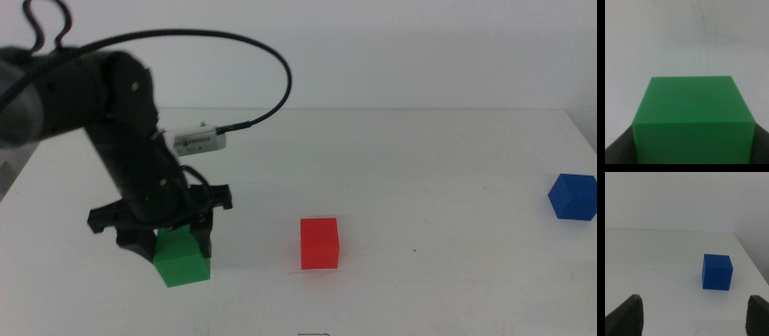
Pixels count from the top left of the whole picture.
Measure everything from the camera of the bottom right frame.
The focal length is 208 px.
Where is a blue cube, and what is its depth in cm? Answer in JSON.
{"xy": [715, 271], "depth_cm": 37.0}
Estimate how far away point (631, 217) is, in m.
0.62
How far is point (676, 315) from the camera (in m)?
0.33
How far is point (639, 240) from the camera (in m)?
0.57
